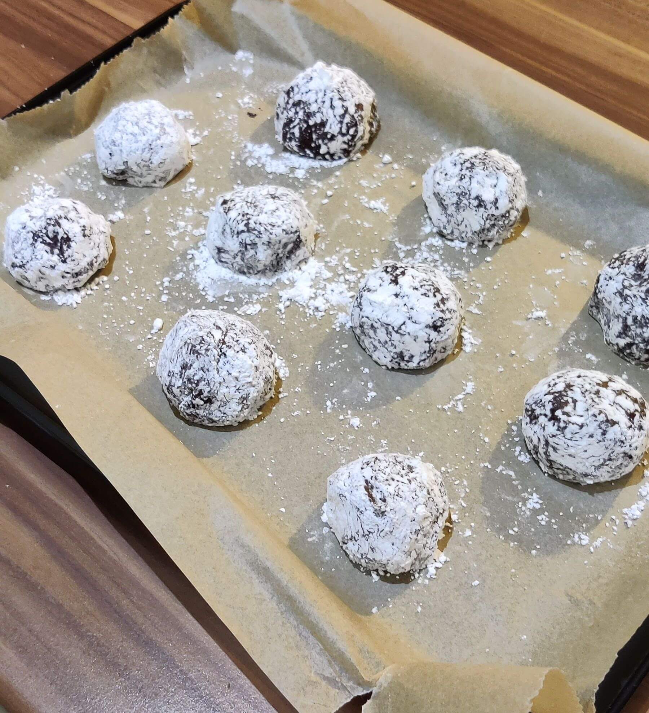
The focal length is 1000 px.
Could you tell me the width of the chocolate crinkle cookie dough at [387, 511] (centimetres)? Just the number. 4
